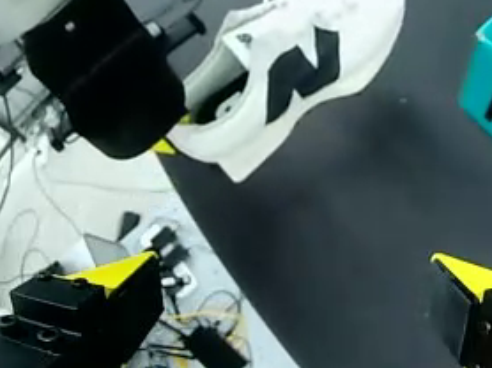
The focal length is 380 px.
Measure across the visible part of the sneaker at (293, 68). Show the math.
True size ≈ 11.5 cm
Edge pixels: (248, 9), (320, 104)
Size in the image = √((320 - 248)² + (104 - 9)²) = 119 px
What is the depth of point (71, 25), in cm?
17.2
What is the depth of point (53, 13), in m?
0.150
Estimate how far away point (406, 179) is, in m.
0.493
